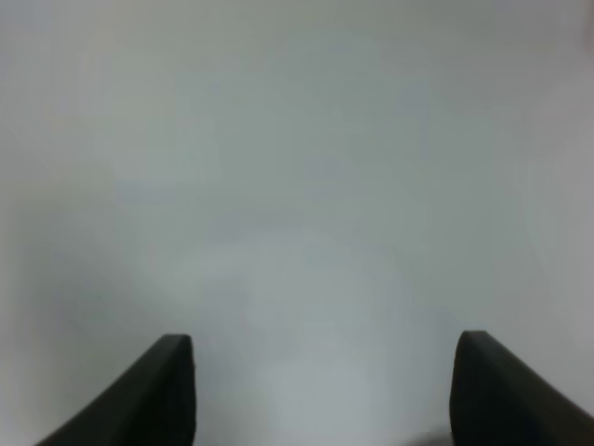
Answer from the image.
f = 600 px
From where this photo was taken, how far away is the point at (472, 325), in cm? Depth: 32.5 cm.
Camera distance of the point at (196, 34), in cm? It's roughly 25.3 cm from the lens.
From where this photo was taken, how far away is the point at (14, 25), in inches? Looks like 9.8 in.
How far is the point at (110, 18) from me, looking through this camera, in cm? About 24.8 cm.
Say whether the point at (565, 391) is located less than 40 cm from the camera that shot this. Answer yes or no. Yes
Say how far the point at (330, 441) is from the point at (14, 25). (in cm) Roughly 26.6 cm.
